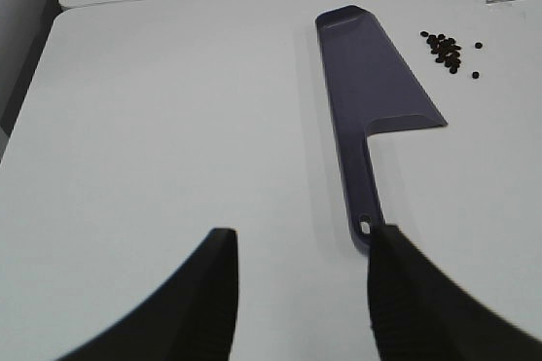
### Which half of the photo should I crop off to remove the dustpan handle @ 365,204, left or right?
right

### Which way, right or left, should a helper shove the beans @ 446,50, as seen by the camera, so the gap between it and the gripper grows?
right

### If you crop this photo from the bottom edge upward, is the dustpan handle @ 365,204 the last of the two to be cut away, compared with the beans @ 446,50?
no

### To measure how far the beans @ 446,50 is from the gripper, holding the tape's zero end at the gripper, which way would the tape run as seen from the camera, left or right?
right

